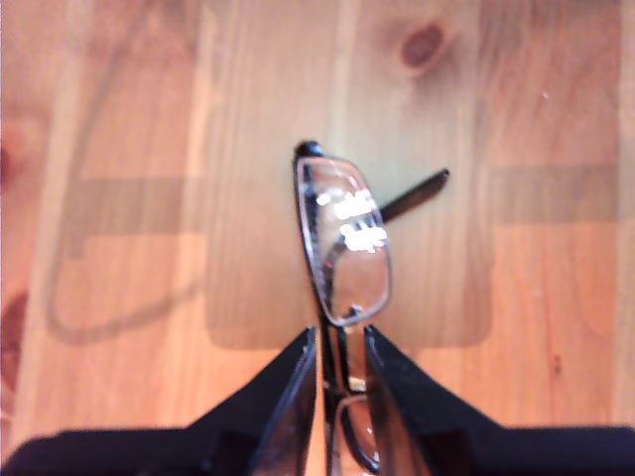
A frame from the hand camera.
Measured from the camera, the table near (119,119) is 15.1 cm away.
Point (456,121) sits 14.8 cm from the camera.
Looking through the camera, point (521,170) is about 14.6 cm away.
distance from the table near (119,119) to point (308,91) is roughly 6.4 cm
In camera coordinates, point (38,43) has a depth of 15.4 cm.
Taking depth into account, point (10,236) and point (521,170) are 16.9 cm apart.
